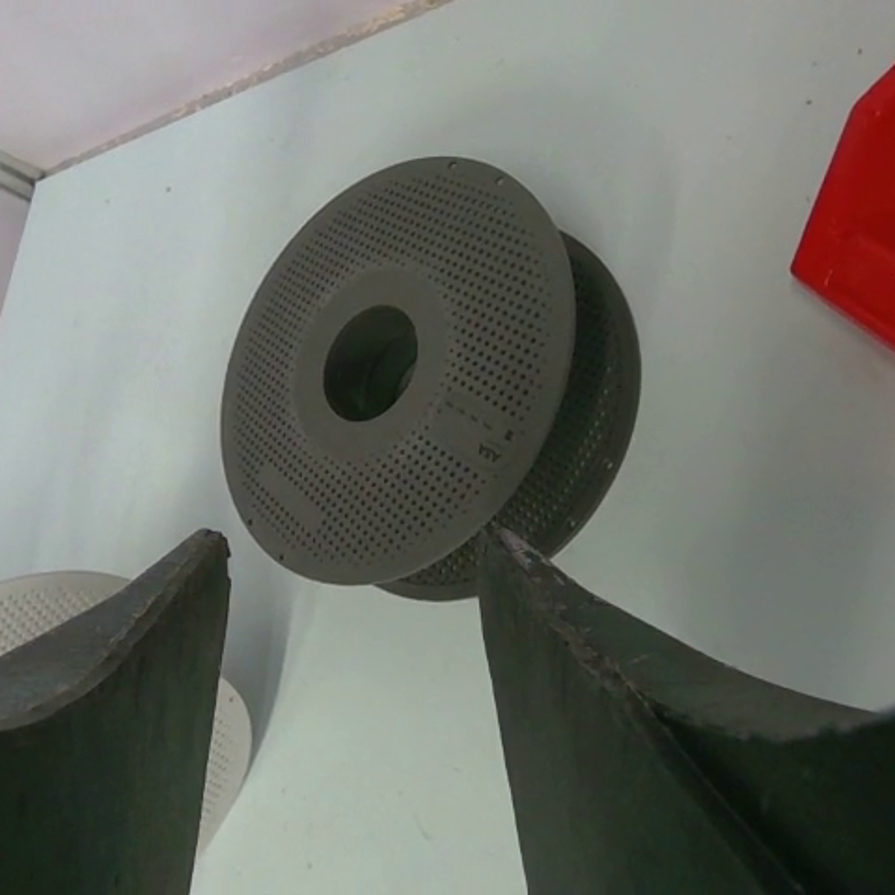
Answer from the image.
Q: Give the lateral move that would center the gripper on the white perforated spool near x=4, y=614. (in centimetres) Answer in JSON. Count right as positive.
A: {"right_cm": -16.2}
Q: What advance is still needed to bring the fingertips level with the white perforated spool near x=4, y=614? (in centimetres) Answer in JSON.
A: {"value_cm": 9.4}
